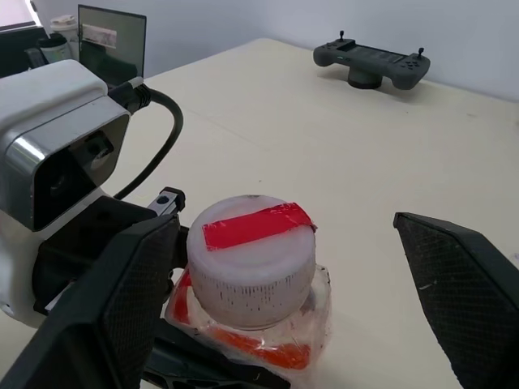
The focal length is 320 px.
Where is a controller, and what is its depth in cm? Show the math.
Location: (370, 64)
Opposite edges: (314, 52), (423, 75)
Size in pixels = sqrt((423 - 314)**2 + (75 - 52)**2) = 111 px
True size ~ 20.9 cm
Depth = focal length * true size / size in pixels = 320 * 20.9 / 111 = 60.3 cm
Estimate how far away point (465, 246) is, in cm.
7.1
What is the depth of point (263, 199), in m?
0.115
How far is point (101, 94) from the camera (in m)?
0.118
